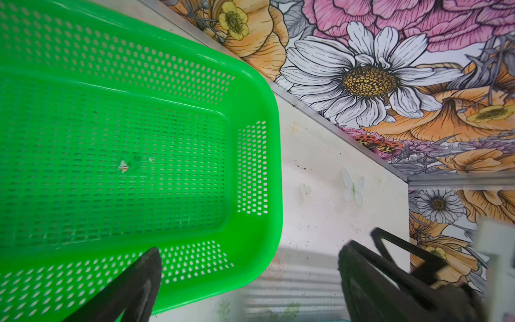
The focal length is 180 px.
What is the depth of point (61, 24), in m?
0.177
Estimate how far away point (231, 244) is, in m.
0.260
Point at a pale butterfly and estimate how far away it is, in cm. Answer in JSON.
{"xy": [355, 188], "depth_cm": 50.7}
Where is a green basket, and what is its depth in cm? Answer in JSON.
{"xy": [140, 150], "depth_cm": 25.2}
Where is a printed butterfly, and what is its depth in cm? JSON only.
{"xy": [367, 140], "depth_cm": 56.4}
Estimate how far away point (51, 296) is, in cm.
16.5
